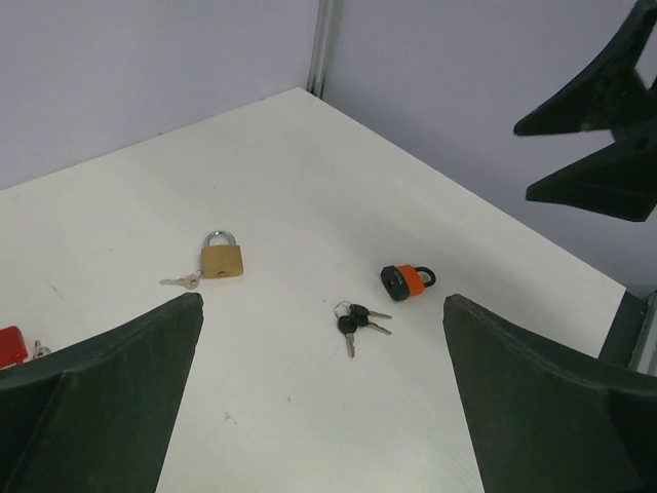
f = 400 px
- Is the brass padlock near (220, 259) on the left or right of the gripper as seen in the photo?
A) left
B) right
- A)
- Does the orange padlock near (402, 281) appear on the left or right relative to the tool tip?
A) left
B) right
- B)
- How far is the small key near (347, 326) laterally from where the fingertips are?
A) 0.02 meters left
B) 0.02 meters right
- B)
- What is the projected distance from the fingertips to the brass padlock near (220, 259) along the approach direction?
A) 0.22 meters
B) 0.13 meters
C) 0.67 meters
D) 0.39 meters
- A)
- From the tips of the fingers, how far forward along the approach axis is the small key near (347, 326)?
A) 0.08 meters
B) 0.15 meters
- B)
